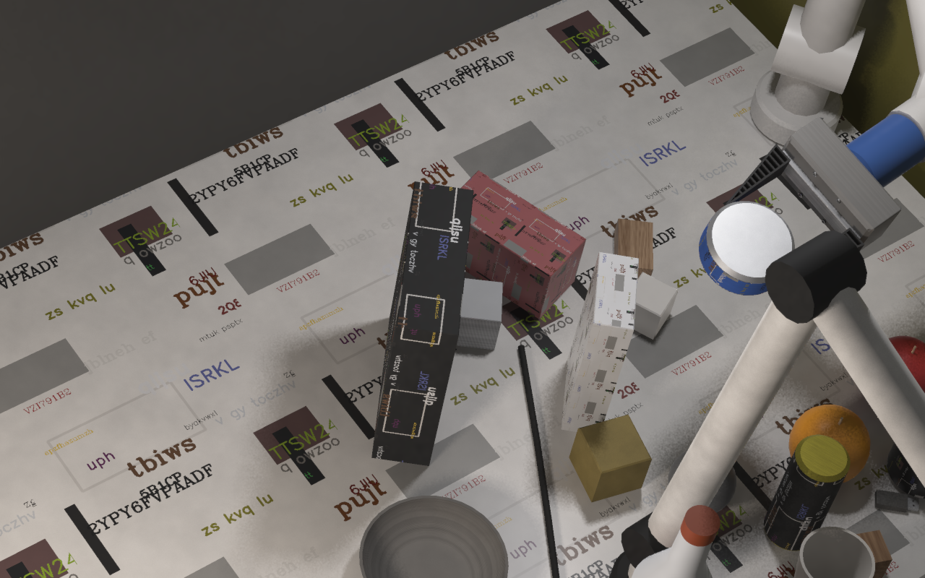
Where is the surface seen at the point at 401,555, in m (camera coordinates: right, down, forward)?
(-0.058, 0.254, 2.212)

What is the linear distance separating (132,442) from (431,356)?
32.5 cm

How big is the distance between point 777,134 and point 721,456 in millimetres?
703

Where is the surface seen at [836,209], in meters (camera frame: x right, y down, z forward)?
(0.353, -0.075, 2.195)

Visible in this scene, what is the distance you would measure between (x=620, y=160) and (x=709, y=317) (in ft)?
0.735

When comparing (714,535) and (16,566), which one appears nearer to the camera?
(714,535)

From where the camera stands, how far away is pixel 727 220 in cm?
215.7

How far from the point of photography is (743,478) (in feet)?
7.624

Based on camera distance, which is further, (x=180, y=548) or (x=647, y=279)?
(x=647, y=279)

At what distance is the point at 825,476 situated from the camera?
2.175 m

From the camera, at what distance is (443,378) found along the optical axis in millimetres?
2164

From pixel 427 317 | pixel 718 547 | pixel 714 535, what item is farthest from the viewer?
pixel 718 547

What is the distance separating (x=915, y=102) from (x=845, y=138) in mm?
374

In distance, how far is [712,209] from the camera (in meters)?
2.532

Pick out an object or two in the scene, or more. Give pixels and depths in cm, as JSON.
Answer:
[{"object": "block", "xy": [480, 313], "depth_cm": 234.1}, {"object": "box", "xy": [600, 341], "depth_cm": 220.7}]

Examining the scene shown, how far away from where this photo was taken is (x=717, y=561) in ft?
7.417

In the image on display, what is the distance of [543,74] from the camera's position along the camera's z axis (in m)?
2.620

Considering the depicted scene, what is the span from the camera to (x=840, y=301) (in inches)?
69.34
